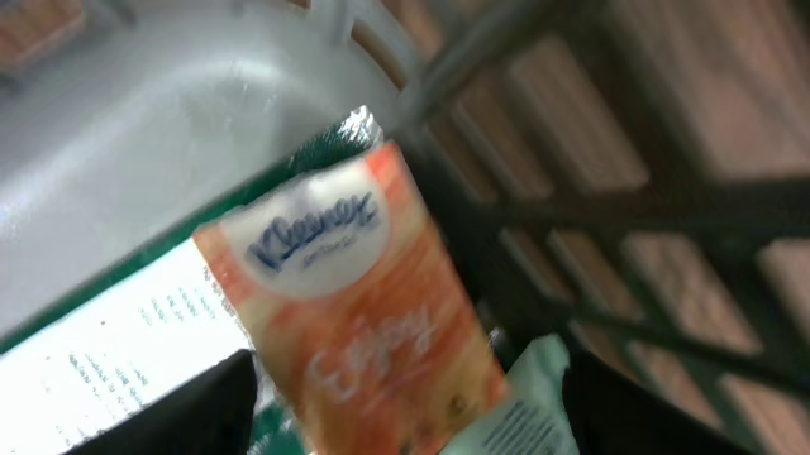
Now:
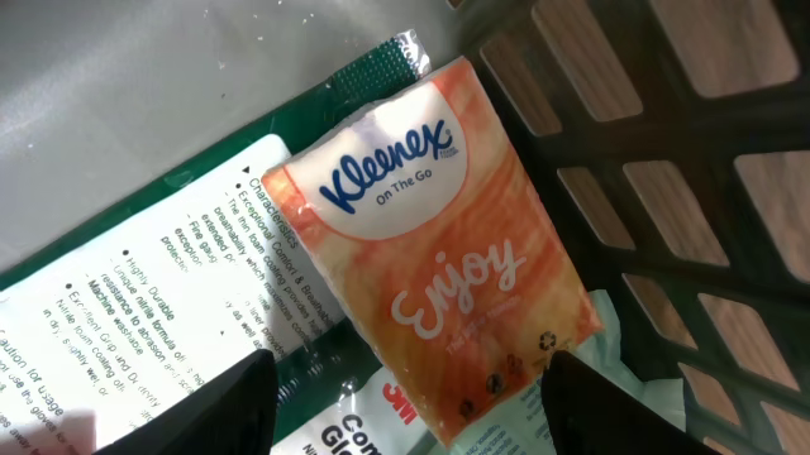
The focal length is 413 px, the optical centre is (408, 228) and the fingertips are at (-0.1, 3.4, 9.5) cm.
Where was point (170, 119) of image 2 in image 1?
[145, 196]
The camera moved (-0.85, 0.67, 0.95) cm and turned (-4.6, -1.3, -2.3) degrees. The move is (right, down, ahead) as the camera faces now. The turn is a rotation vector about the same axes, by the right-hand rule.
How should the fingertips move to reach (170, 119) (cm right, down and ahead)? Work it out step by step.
Same point in image 1: (145, 196)
Lens distortion: small
With the camera's turn undone = (145, 196) rotated by (4.6, 1.3, 2.3) degrees = (157, 153)
Disparity in y = 153 - 119 = 34 px
Pixels from centre = 153 - 228 = -75 px
Depth = (focal length * move down - pixels from centre * move ahead) / disparity = (413 * 0.67 - (-75) * 0.95) / 34 = (276.71 - (-71.25)) / 34 = 347.96 / 34 = 10.2 cm
Right of the camera = (x - centre x) * depth / focal length = (170 - 408) * 10.2 / 413 = -5.9 cm
Down from the camera = (y - centre y) * depth / focal length = (119 - 228) * 10.2 / 413 = -2.7 cm
Offset = (right, down, depth) - fingertips = (-5.9, -2.7, 10.2) - (-0.1, 3.4, 9.5) = (-5.8, -6.1, 0.7) cm
Would the fingertips close on that exact spot? no
